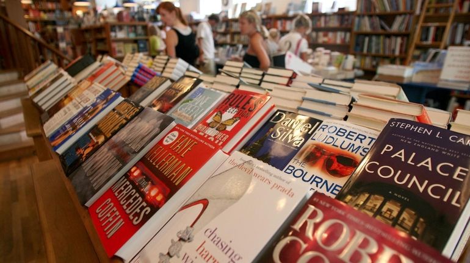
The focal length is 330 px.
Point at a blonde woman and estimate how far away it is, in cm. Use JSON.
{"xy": [178, 33], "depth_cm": 295.6}
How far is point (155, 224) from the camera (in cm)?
91.5
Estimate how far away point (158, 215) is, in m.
0.92
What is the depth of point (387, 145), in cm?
87.7
